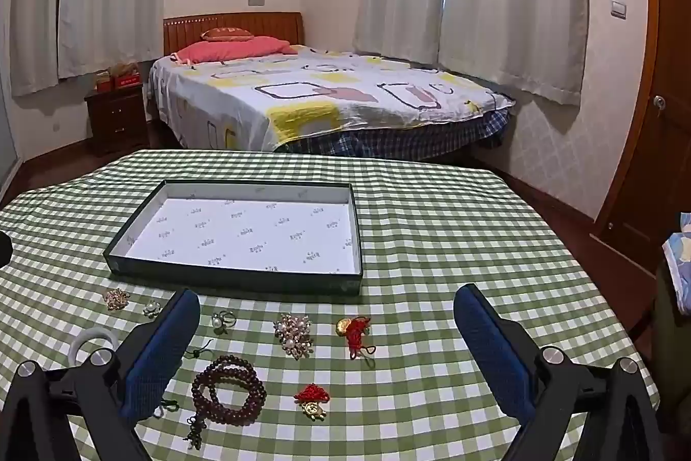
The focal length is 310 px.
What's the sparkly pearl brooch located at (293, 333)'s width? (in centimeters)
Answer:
about 3.6 centimeters
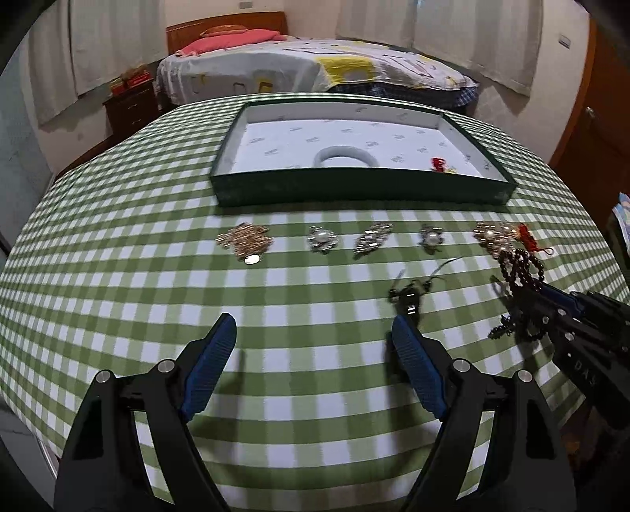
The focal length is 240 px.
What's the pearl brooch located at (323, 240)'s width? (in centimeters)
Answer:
about 2.3 centimeters
